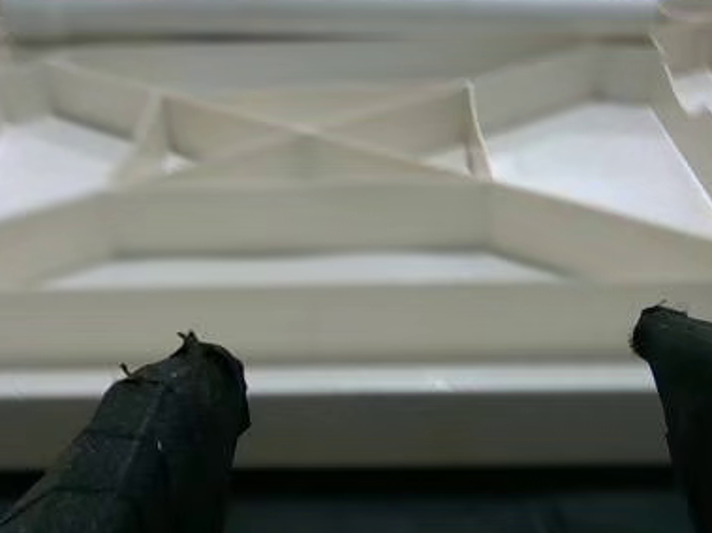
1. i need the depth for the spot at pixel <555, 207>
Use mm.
281 mm
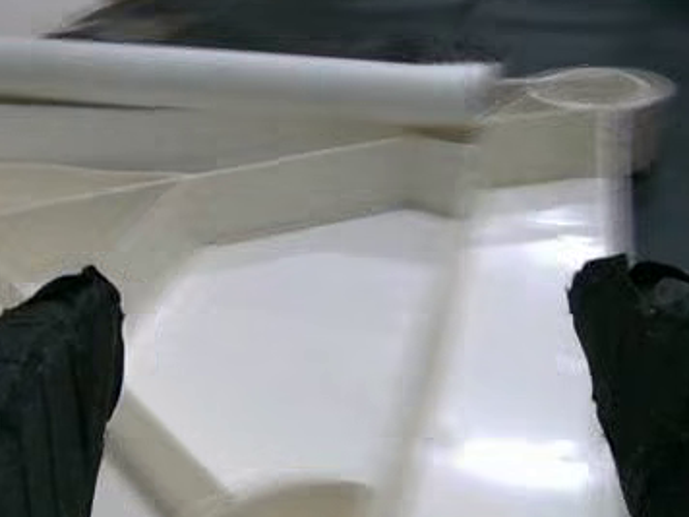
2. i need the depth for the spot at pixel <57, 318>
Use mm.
89 mm
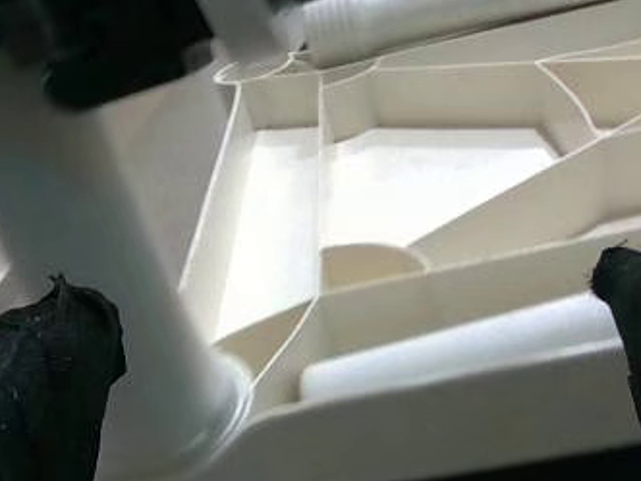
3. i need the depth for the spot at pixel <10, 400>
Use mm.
72 mm
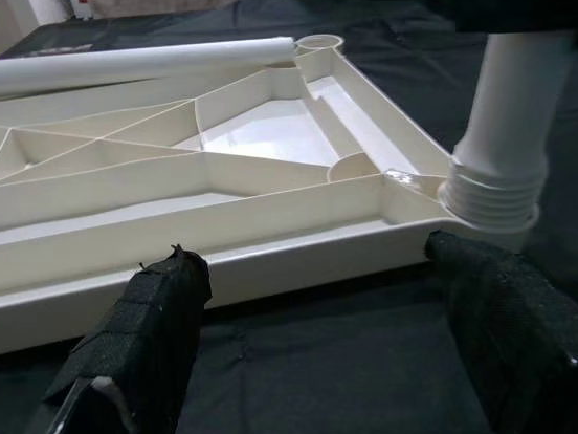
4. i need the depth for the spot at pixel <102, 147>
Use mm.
327 mm
